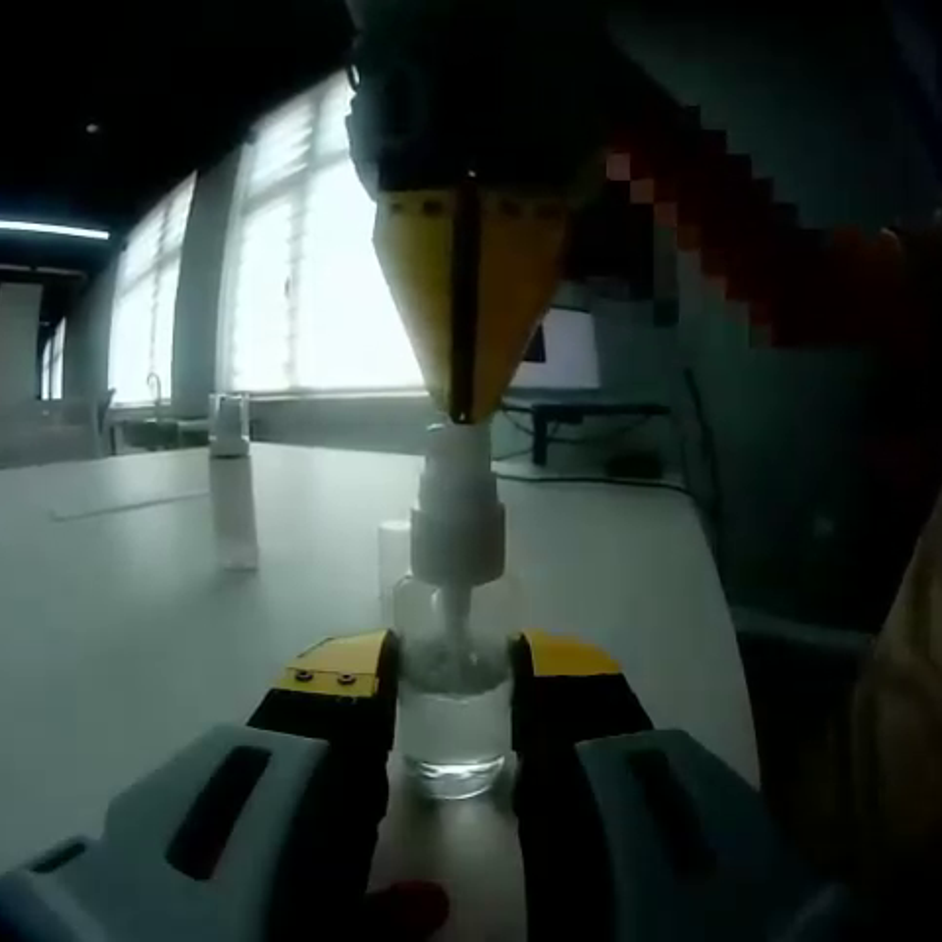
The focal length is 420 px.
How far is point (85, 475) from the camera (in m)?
0.60
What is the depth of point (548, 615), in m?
0.21
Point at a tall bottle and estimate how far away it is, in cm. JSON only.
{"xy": [454, 613], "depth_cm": 9.0}
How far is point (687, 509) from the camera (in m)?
0.42
